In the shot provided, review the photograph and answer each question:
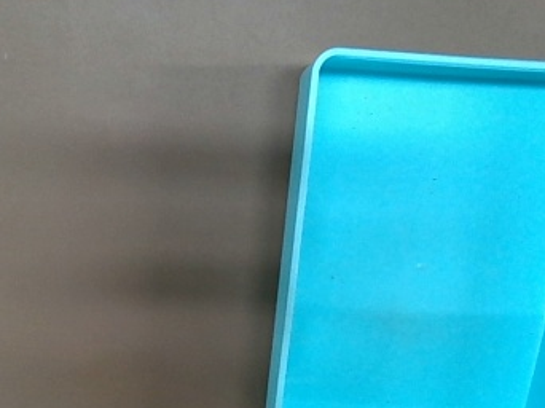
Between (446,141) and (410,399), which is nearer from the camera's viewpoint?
(446,141)

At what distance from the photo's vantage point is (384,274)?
515 millimetres

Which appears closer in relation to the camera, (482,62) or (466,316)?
(482,62)

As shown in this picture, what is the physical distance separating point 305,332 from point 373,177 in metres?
0.14

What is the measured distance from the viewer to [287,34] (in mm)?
467

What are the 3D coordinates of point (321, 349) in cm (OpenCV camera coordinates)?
(4.0, 12.3, 52.3)

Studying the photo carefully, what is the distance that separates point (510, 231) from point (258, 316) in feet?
0.69

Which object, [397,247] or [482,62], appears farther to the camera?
[397,247]

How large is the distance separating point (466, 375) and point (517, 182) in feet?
0.55

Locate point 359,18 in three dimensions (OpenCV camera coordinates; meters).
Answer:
(0.061, -0.135, 0.471)

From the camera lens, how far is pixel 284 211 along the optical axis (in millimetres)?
494

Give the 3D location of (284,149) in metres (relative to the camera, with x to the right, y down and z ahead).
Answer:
(0.008, -0.042, 0.484)

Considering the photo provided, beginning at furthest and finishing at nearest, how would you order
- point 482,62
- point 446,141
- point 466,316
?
1. point 466,316
2. point 446,141
3. point 482,62

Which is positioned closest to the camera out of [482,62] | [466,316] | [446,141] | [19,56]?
[482,62]

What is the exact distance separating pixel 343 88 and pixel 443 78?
7.4 cm

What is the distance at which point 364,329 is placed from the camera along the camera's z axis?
0.52m

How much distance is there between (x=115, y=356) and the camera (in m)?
0.50

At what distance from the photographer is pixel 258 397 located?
0.53 metres

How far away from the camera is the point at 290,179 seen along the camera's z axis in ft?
1.57

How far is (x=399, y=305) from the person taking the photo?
52.3 cm

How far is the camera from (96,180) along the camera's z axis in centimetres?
47.1

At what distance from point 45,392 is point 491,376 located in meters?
0.38

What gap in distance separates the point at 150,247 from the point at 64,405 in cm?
16.3
